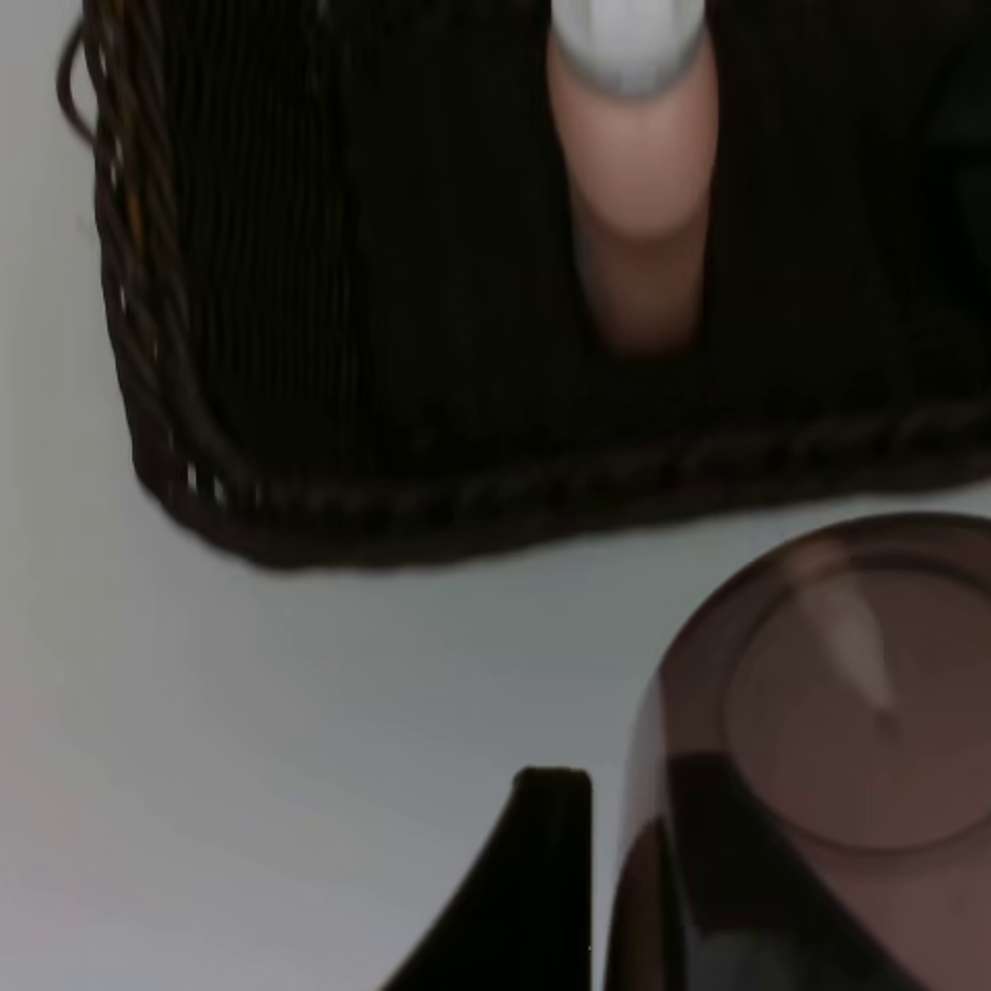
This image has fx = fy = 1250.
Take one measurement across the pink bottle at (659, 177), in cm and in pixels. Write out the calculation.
Real size ≈ 2.9 cm
Endpoints: (570, 177), (711, 177)
Size in the image = 711 − 570 = 141 px
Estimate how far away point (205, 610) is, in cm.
31.8
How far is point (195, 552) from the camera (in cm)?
32.0
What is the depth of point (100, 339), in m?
0.330
